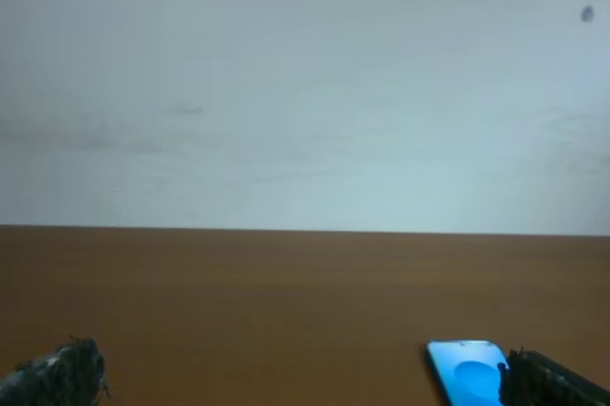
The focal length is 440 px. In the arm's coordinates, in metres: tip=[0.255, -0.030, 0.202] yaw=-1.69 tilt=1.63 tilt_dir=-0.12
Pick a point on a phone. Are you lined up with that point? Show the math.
Phone: pixel (466, 360)
Where the gripper would land if lowered vertically: below the image
Gap right in the image: about 0.162 m
Gap up in the image: about 0.248 m
Image right, in the arm's axes = (cos(yaw), sin(yaw)) = (cos(-1.69), sin(-1.69)) = (-0.119, -0.993)
Image up, in the arm's axes = (-sin(yaw), cos(yaw)) = (0.993, -0.119)
Move = gap right * image right + gap up * image up = 0.162 * (-0.119, -0.993) + 0.248 * (0.993, -0.119) = (0.227, -0.190) m
New position = tip + move = (0.255, -0.030) + (0.227, -0.190) = (0.482, -0.220) m
Distance to move = sqrt(0.227^2 + (-0.190)^2) = 0.296 m
Lined up (within 0.02 m)? 0.296 >= 0.02, so no
